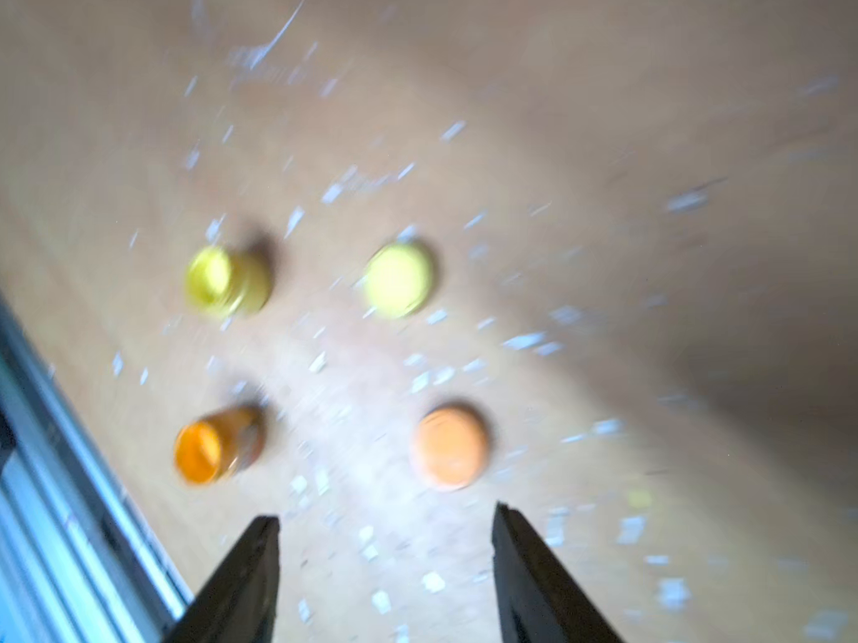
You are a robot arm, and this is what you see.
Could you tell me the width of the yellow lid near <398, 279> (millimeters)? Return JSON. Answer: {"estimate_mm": 34}
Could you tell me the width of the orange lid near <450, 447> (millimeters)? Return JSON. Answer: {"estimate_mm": 39}
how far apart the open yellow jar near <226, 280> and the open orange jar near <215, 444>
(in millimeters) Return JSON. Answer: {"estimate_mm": 77}
